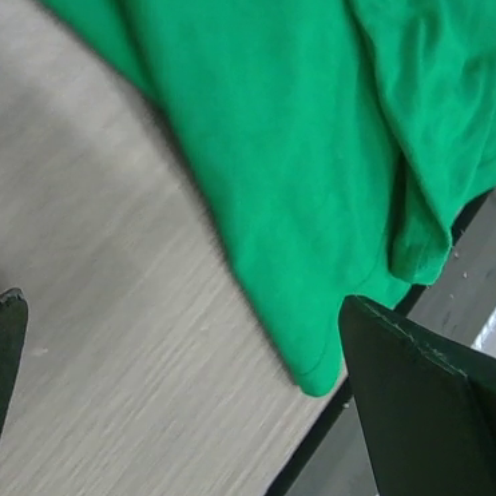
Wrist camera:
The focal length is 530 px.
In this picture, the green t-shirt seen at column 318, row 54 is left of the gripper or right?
right
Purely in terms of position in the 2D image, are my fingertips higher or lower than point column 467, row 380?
higher
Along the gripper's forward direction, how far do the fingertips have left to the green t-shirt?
~0.094 metres
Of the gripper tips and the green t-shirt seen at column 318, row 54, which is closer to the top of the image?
the green t-shirt seen at column 318, row 54
